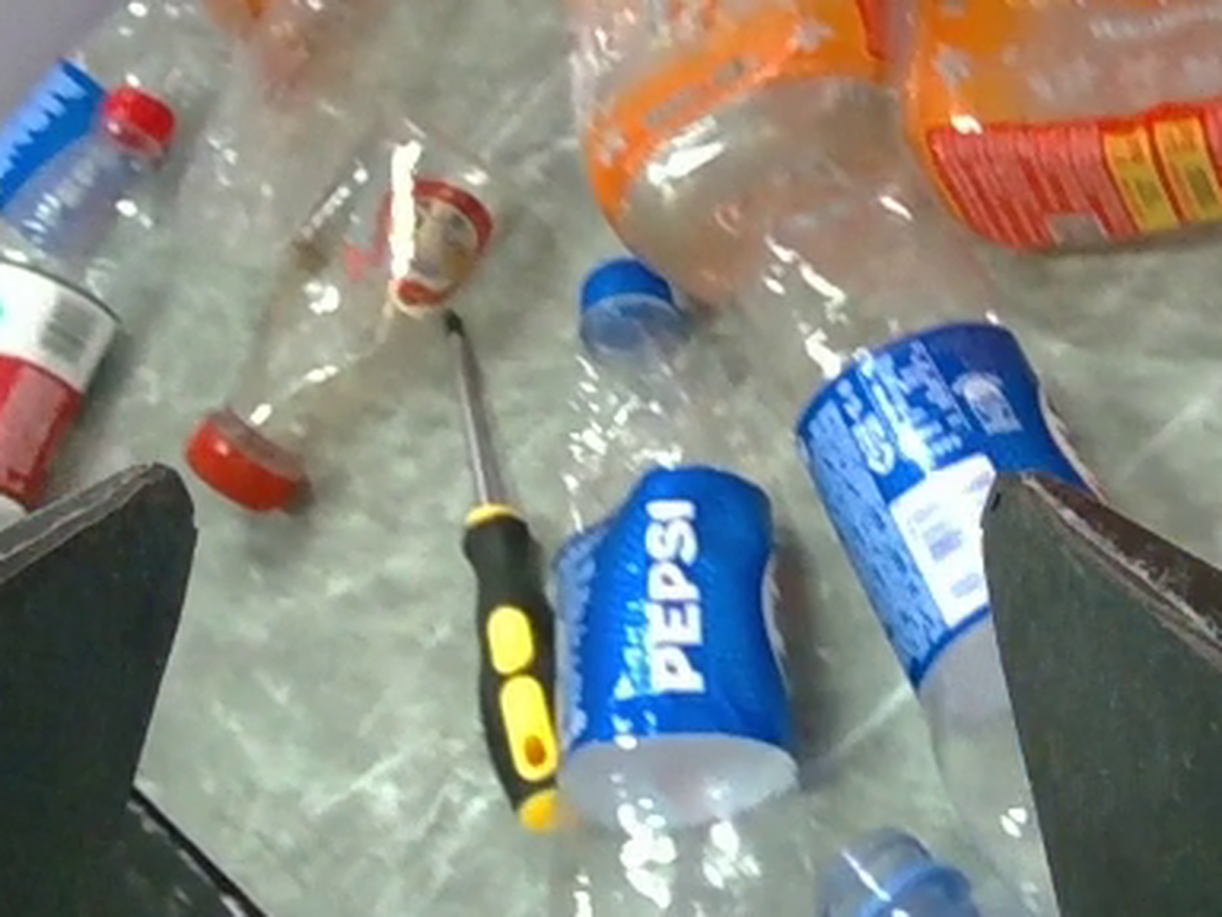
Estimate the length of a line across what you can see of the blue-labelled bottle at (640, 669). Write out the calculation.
Real size ≈ 5.4 cm
Edges: (561, 672), (780, 664)
Apparent size = √((780 - 561)² + (672 - 664)²) = 219 px
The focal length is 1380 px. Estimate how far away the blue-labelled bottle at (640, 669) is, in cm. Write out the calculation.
Distance = focal length × real size / apparent size = 1380 × 5.4 / 219 = 34.0 cm
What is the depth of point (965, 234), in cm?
38.5
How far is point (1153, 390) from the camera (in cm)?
35.6
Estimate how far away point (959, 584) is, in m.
0.30
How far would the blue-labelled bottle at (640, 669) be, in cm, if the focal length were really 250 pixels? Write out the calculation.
Distance = focal length × real size / apparent size = 250 × 5.4 / 219 = 6.2 cm
